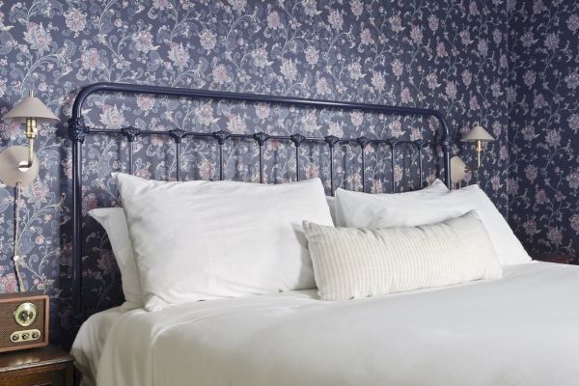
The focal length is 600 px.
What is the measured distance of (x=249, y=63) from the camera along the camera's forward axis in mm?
2682

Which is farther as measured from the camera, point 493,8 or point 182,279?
point 493,8

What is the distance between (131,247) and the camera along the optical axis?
208 cm

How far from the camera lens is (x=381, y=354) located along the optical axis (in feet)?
4.09

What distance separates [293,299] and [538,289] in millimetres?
797

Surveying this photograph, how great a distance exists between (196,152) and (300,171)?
0.54 metres

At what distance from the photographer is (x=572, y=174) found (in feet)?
11.4

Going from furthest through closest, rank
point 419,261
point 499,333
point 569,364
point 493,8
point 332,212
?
point 493,8 → point 332,212 → point 419,261 → point 499,333 → point 569,364

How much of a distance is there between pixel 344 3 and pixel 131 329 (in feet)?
6.48

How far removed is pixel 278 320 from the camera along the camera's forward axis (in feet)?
5.20

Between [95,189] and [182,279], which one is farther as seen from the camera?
[95,189]

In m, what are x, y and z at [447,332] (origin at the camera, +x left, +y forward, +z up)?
(-0.36, 1.36, -0.31)

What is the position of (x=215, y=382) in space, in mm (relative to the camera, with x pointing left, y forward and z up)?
(176, 1436, -451)

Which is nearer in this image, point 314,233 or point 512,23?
point 314,233

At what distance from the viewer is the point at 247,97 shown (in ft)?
8.45

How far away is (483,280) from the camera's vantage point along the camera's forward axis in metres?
2.24

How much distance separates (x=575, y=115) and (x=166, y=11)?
2382 mm

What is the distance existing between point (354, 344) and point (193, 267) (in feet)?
2.49

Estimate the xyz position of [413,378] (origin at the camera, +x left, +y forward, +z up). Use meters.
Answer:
(-0.23, 1.13, -0.35)

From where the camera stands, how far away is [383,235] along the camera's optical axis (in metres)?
2.09

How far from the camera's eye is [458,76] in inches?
139

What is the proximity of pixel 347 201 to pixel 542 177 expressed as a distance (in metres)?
1.74

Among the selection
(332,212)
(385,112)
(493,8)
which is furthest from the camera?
(493,8)
